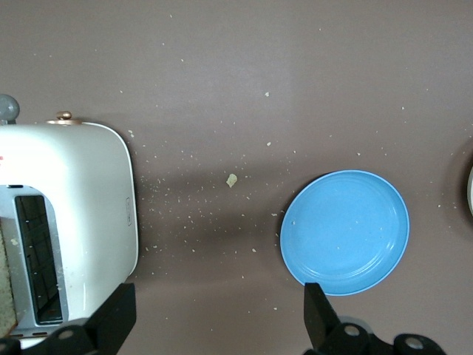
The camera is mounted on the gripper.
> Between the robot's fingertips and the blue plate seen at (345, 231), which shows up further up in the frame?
the blue plate seen at (345, 231)
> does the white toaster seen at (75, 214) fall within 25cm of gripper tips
yes
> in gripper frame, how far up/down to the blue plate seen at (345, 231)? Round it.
down by 4cm
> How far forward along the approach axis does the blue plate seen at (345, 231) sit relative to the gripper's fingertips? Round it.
28cm
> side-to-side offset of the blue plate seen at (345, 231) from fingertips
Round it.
right by 18cm
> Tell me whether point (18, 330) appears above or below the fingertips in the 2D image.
below
